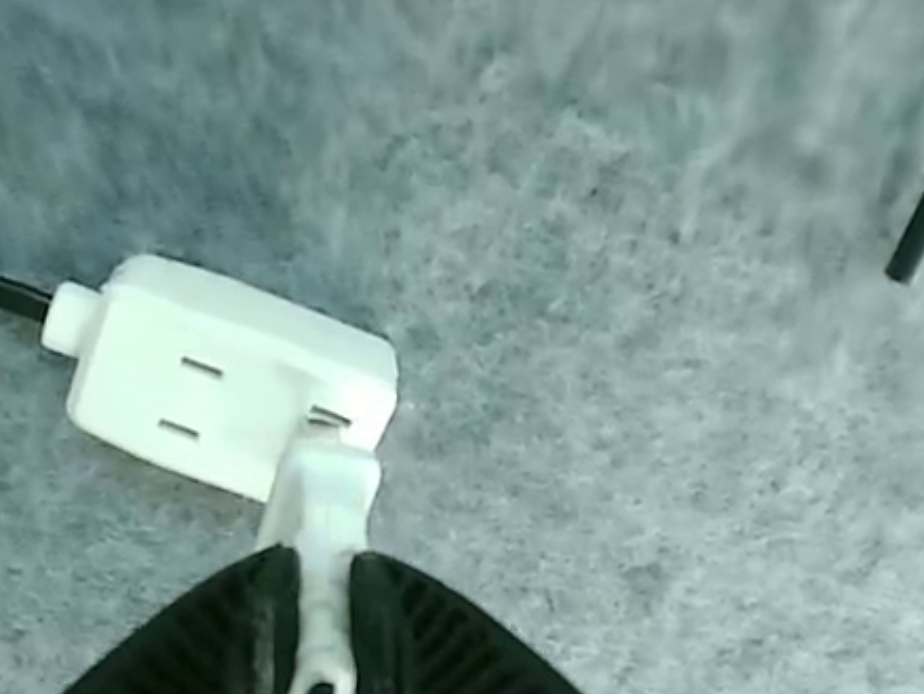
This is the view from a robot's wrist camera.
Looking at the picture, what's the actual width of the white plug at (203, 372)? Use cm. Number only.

3.2

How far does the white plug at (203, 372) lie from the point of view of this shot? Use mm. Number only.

148

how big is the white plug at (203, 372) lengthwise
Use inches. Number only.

2.2

